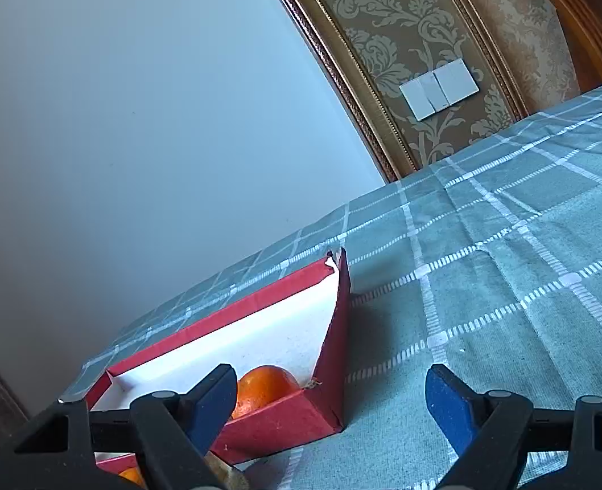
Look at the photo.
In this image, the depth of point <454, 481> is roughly 5.7 cm.
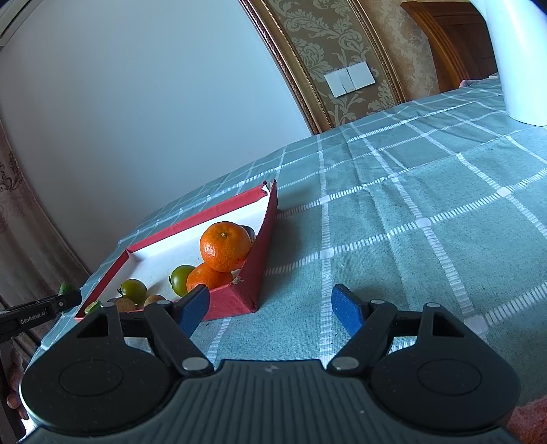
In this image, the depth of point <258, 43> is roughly 71.7 cm.
